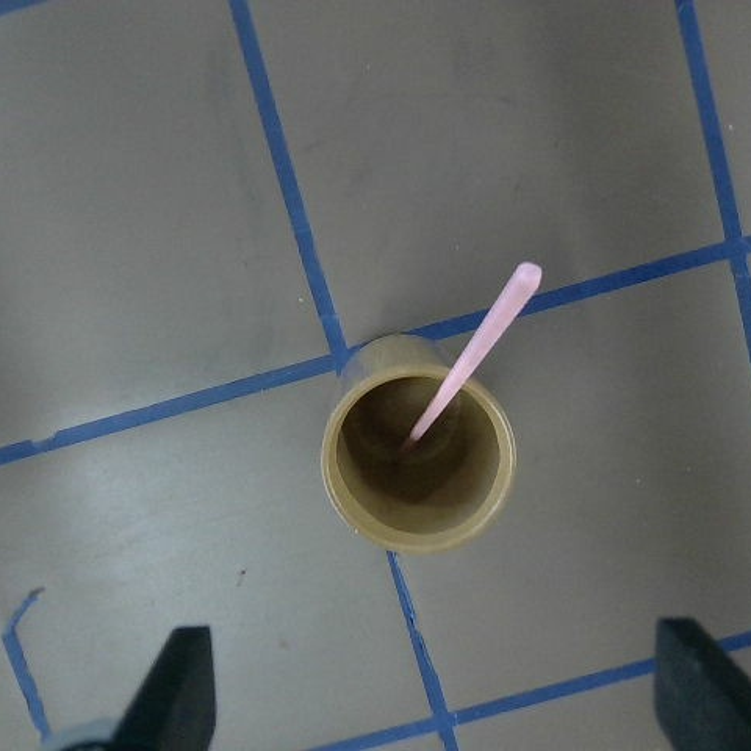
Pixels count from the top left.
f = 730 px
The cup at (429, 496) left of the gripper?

no

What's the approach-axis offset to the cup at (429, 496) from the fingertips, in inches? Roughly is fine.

8 in

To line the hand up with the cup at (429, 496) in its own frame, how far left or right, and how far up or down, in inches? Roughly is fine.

right 1 in, down 1 in

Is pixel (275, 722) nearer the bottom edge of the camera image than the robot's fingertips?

yes

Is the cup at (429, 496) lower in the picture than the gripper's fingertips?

no

